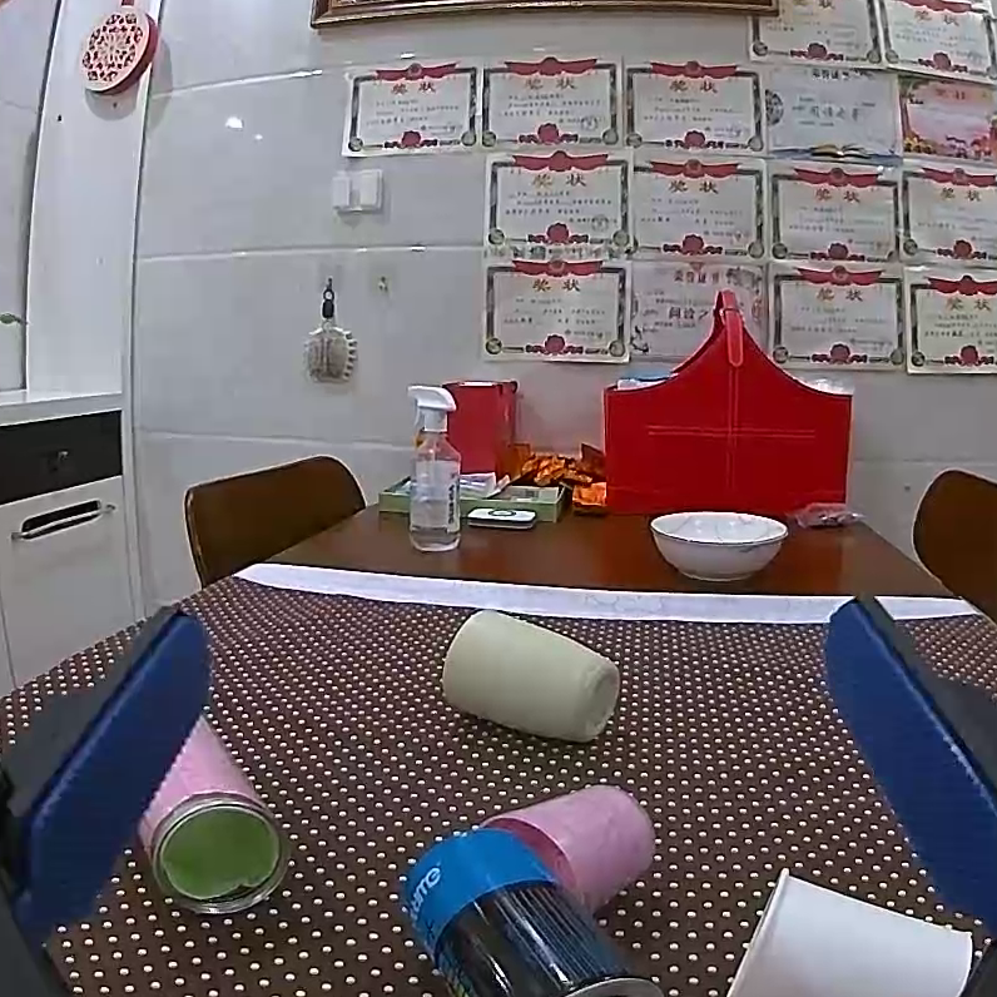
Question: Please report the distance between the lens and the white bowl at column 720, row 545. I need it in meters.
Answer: 0.86 meters

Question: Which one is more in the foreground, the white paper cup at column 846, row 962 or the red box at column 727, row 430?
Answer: The white paper cup

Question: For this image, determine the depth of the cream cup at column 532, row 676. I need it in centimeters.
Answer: 49 centimeters

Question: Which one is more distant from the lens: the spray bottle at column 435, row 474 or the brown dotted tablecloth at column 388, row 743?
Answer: The spray bottle

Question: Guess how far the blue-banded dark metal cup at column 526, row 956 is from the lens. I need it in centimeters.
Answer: 22 centimeters

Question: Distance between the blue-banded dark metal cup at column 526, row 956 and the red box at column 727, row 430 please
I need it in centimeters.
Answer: 107 centimeters

